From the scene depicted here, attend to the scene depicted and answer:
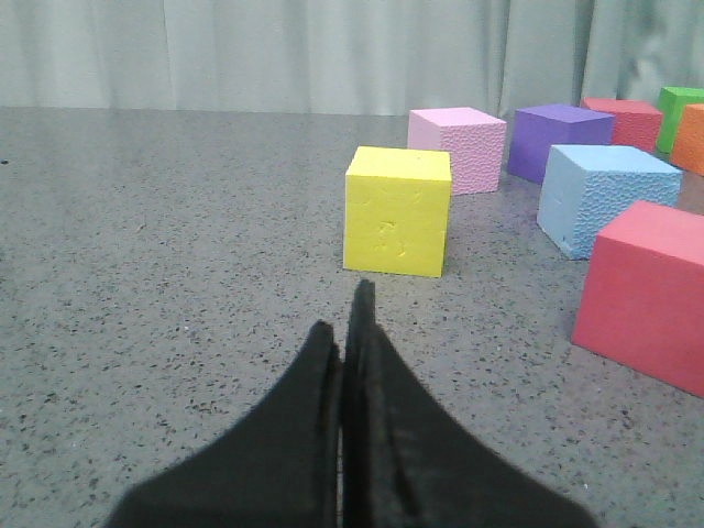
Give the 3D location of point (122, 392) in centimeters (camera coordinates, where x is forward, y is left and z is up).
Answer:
(22.7, 9.6, -6.4)

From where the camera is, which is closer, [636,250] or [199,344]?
[636,250]

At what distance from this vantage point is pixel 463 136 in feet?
1.44

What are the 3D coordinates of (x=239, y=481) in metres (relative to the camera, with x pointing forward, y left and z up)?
(0.060, 0.013, -0.027)

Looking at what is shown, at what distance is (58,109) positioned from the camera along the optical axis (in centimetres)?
72.7

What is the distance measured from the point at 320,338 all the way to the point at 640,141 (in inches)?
18.97

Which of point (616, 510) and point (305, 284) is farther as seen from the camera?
point (305, 284)

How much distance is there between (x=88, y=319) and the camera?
10.87 inches

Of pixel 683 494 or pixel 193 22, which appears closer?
pixel 683 494

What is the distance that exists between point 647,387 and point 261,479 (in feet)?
0.75

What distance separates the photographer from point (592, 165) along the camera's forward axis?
33.6 cm

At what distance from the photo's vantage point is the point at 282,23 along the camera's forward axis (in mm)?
700

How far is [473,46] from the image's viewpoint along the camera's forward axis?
28.15 inches

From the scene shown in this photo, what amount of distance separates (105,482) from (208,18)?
24.85 inches

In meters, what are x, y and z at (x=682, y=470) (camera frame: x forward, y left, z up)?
(0.196, -0.119, -0.083)

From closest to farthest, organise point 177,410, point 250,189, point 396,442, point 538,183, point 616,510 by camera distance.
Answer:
1. point 396,442
2. point 616,510
3. point 177,410
4. point 250,189
5. point 538,183

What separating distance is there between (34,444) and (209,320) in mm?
95

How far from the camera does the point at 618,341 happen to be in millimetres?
249

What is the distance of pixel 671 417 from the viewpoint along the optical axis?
22.1 cm

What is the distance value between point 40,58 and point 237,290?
59.5 centimetres

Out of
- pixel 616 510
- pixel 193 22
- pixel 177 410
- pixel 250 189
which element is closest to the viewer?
pixel 616 510

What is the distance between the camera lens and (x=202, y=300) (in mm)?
294

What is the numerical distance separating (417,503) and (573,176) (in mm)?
325
